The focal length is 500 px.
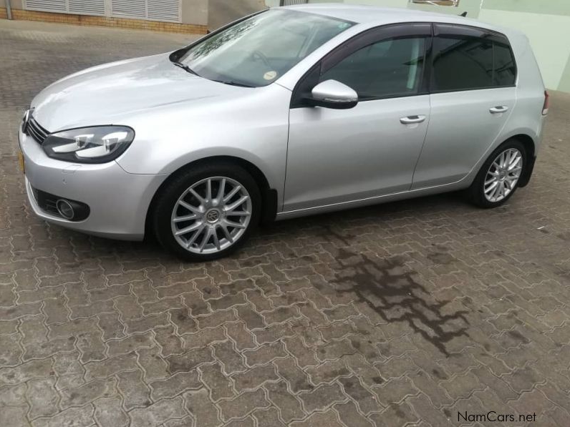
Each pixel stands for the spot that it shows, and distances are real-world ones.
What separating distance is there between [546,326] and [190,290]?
233 centimetres

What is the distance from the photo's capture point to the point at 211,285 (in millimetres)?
3246

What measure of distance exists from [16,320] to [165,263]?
0.96 m

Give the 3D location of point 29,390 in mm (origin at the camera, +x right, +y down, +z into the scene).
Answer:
(-1185, 824, 2326)

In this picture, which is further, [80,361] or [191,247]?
[191,247]

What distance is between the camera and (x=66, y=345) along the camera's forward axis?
2623mm

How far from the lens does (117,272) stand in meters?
3.26

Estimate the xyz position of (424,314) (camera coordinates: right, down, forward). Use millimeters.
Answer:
(903, 655, 3250)

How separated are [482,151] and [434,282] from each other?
154 centimetres

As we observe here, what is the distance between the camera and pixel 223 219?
11.1 feet

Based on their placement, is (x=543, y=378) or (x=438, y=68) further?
(x=438, y=68)

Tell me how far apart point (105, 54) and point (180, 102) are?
25.3 feet

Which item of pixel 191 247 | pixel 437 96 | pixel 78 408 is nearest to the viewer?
pixel 78 408

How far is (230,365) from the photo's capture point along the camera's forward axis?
2.63 m

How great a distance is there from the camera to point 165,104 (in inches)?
124

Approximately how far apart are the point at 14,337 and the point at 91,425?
2.48 feet

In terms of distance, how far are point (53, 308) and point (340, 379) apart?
5.45 ft

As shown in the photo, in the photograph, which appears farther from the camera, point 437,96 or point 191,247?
point 437,96

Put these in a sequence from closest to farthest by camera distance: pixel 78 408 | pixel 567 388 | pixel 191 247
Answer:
pixel 78 408
pixel 567 388
pixel 191 247

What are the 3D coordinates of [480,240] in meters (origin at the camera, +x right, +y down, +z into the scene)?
(1.68, 0.23, 4.32)

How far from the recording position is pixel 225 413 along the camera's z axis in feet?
7.71

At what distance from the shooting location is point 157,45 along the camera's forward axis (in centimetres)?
1129

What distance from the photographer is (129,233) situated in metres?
3.12
